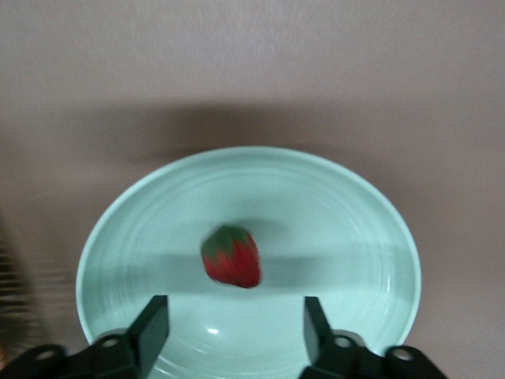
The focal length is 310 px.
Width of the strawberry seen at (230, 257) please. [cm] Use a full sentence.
To grasp the strawberry seen at (230, 257), the gripper must open about 3.0cm.

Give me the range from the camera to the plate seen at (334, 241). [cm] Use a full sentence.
The z-distance from the camera to the plate seen at (334, 241) is 18.7cm.

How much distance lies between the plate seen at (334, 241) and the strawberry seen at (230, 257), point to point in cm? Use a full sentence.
The real-world distance between the plate seen at (334, 241) and the strawberry seen at (230, 257) is approximately 6.7cm.

